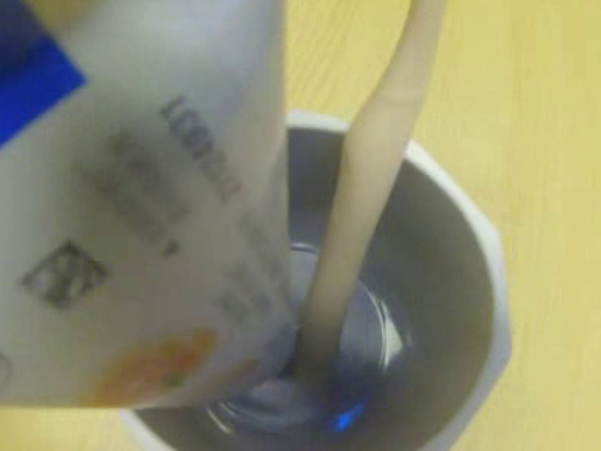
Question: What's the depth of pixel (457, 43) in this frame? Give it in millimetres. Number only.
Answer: 273

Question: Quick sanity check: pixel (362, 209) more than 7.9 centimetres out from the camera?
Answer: yep

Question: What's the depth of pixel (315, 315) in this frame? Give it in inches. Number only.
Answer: 4.6

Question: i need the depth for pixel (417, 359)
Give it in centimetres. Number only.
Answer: 12.3

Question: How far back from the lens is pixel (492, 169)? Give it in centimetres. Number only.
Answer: 23.1

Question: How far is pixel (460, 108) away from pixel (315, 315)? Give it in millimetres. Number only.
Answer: 183

